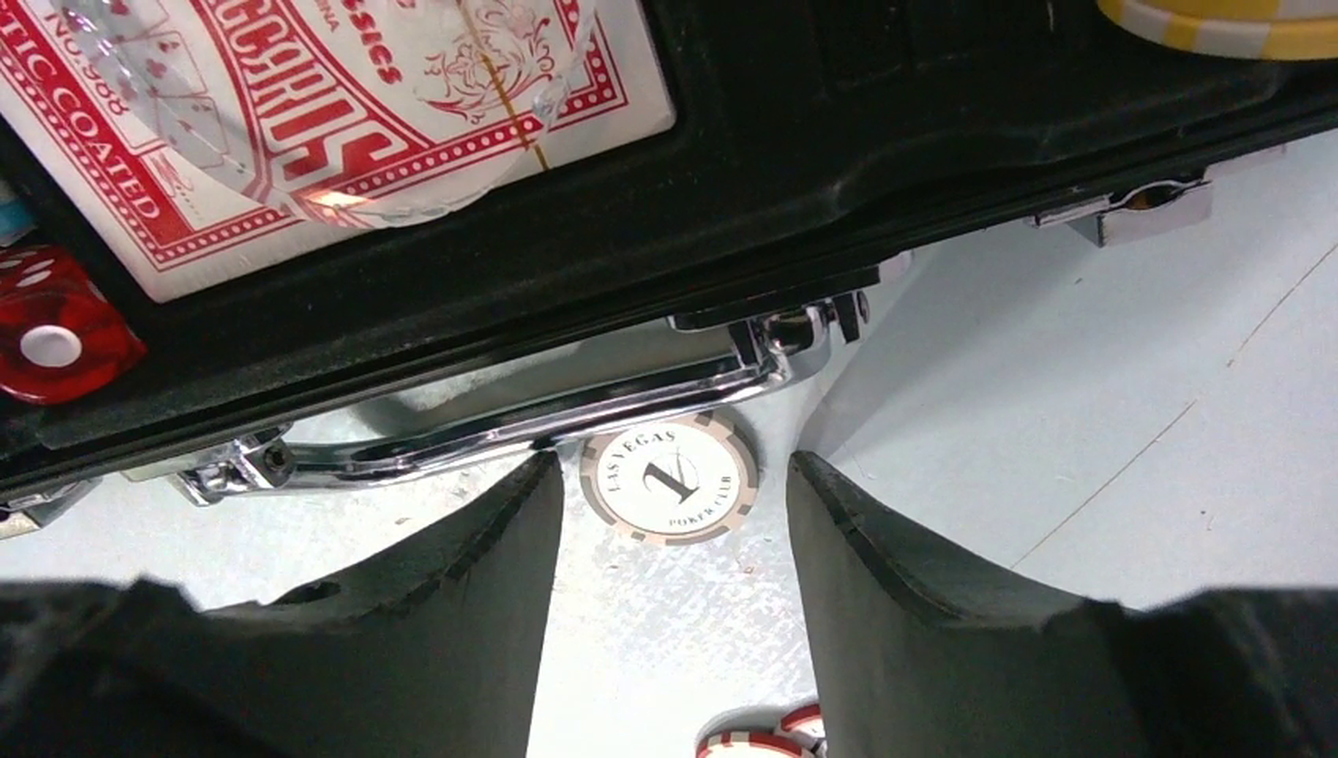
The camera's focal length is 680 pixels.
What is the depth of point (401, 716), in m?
0.064
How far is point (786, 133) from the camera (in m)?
0.085
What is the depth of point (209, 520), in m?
0.173
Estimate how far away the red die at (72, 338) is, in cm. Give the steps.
Actual size ≈ 2.2 cm
Endpoints: (72, 259), (72, 398)
Apparent size = 398 − 259 = 139 px
Depth = focal length × actual size / apparent size = 680 × 2.2 / 139 = 10.8 cm
